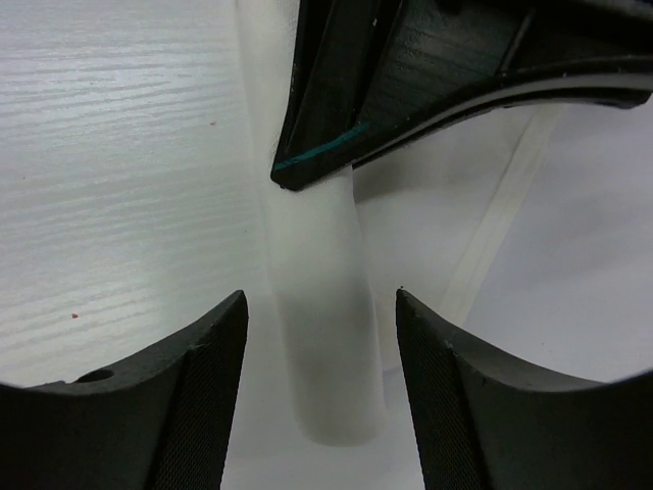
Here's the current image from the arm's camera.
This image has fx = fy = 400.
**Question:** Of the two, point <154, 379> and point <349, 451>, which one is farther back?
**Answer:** Point <349, 451>.

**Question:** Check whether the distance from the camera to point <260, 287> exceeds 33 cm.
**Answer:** No.

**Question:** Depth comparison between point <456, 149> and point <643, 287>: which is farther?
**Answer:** Point <643, 287>.

